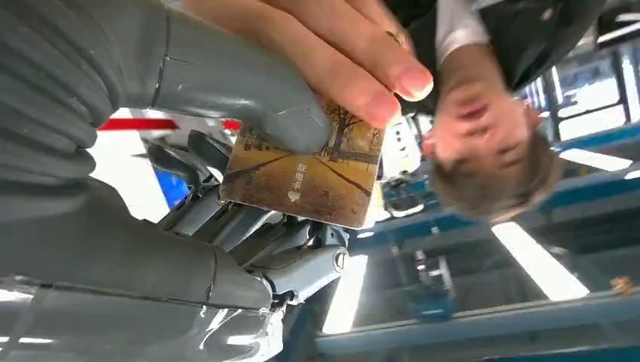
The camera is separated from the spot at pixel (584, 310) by 2.09 meters.
